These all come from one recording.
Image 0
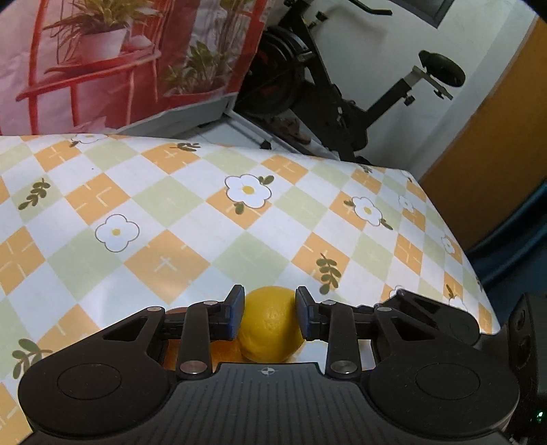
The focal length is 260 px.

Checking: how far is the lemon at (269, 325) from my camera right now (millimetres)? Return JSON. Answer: {"estimate_mm": 148}
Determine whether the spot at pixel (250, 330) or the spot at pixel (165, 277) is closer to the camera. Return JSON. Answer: {"estimate": "spot at pixel (250, 330)"}
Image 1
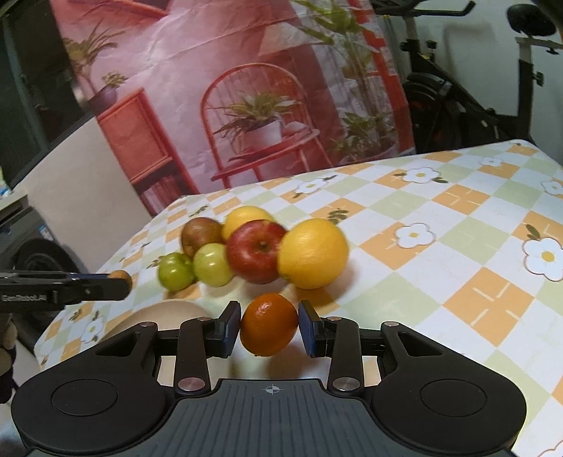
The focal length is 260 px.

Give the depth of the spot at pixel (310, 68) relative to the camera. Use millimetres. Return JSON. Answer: {"estimate_mm": 846}
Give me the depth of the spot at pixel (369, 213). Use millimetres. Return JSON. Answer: {"estimate_mm": 291}
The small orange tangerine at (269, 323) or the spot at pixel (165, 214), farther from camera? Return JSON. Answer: {"estimate": "spot at pixel (165, 214)"}
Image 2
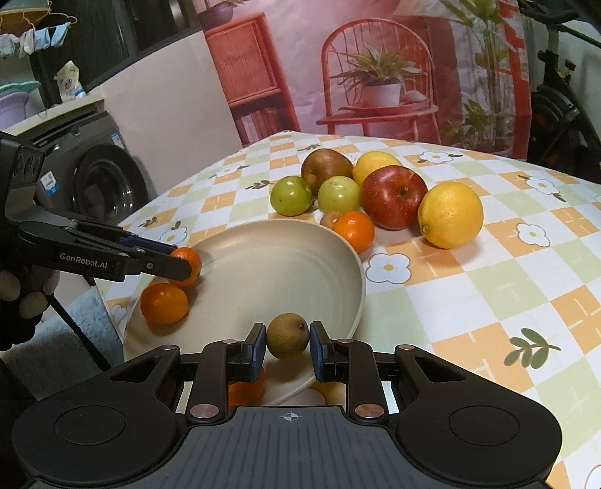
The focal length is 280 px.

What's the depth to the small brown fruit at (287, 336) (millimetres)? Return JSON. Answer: {"estimate_mm": 134}
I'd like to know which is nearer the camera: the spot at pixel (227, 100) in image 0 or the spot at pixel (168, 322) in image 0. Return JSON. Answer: {"estimate": "spot at pixel (168, 322) in image 0"}
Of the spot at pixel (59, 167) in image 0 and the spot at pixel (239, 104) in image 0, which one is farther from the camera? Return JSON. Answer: {"estimate": "spot at pixel (239, 104) in image 0"}
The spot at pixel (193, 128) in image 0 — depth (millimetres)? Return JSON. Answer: {"estimate_mm": 1119}
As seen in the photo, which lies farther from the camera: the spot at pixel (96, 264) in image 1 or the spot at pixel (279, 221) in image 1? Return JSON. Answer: {"estimate": "spot at pixel (96, 264) in image 1"}
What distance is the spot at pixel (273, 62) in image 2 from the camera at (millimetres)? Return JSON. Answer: {"estimate_mm": 743}
